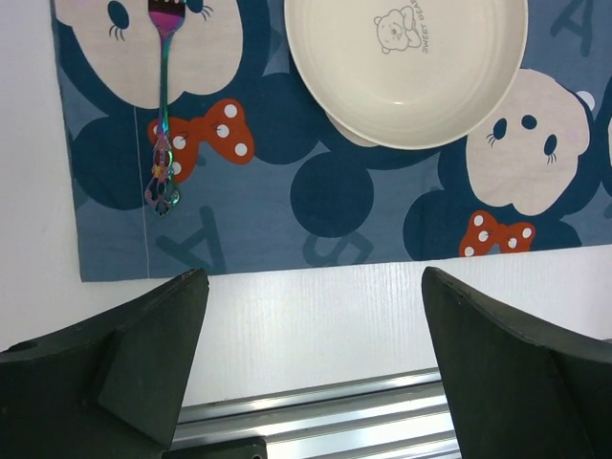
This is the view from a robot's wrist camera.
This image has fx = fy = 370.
Input: aligned with the fork at (166, 13) within 4.7cm? Yes or no?
Output: no
Input: left or right of the jaws: the placemat at (296, 196)
Output: Looks like left.
Input: What is the depth gap between the gripper fingertips and the fork at (166, 13), along the approach direction only (cm)? Round it.
Output: Something like 22cm.
Input: Should the hand be moved left or right to match up with the plate at (408, 74)?
Output: Right, no doubt.
Input: How far forward along the tool axis does the plate at (408, 74) sit relative to the gripper's fingertips (cm)? Round it.
Output: Roughly 22cm.
